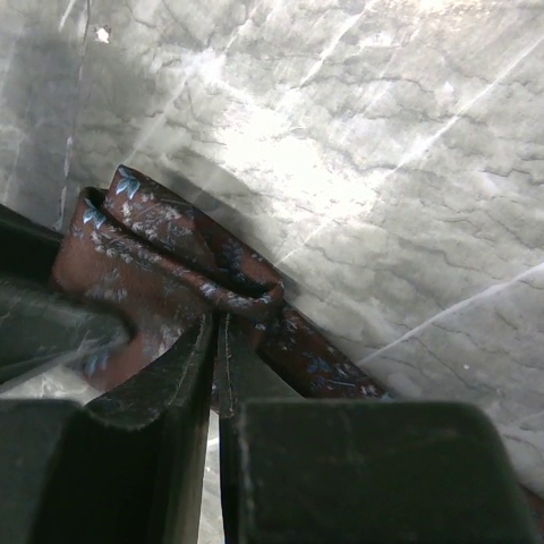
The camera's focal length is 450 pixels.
With respect to the gripper tips, the lateral displacement of the fabric at [144, 254] is 2 cm to the left.
The forward offset of the fabric at [144, 254] from the gripper's fingertips along the tool axis is 1 cm.
